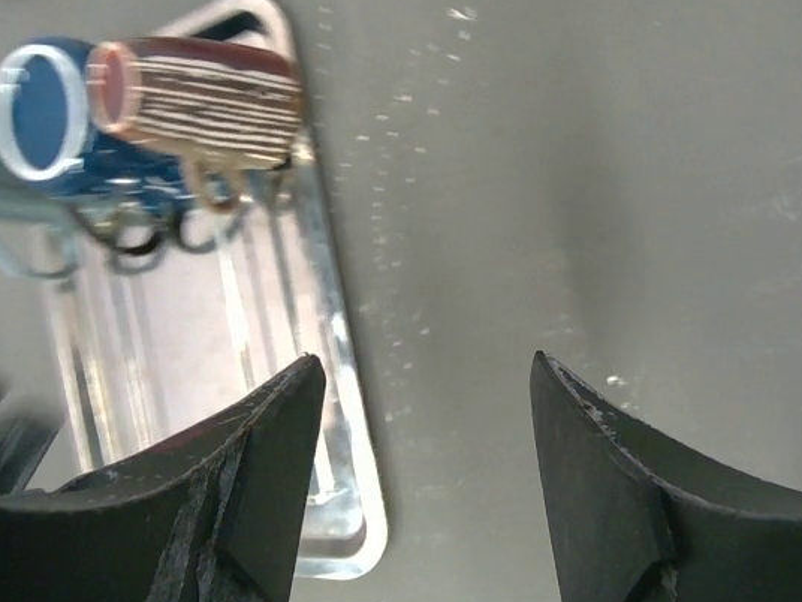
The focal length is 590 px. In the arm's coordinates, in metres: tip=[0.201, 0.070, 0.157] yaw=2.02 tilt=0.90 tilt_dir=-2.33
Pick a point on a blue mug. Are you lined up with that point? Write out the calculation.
Blue mug: pixel (47, 141)
Where the gripper would land if lowered vertically: (558, 316)
Offset right in the picture: about -0.250 m
Offset up in the picture: about 0.089 m
Picture right, in the arm's axes = (cos(yaw), sin(yaw)) = (cos(2.02), sin(2.02)) = (-0.434, 0.901)
Picture up, in the arm's axes = (-sin(yaw), cos(yaw)) = (-0.901, -0.434)
Move = offset right * picture right + offset up * picture up = -0.250 * (-0.434, 0.901) + 0.089 * (-0.901, -0.434) = (0.028, -0.264) m
Goal = tip + move = (0.201, 0.070) + (0.028, -0.264) = (0.229, -0.194) m
Distance to move = sqrt(0.028^2 + (-0.264)^2) = 0.265 m
Lined up (within 0.02 m)? 0.265 >= 0.02, so no
